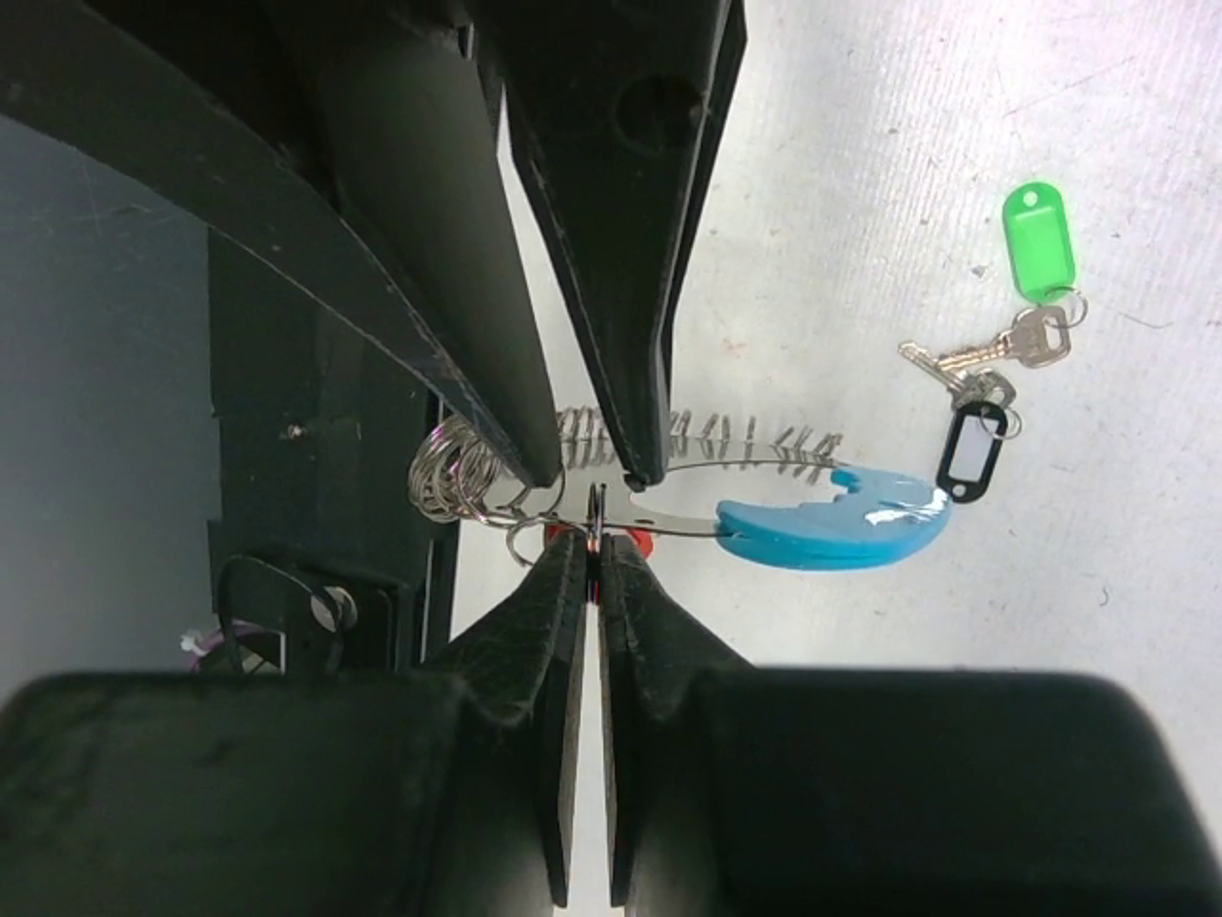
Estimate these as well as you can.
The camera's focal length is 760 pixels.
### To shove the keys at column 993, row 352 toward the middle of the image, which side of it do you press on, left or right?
right

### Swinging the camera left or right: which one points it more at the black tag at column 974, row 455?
right

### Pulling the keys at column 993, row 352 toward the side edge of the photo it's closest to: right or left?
right

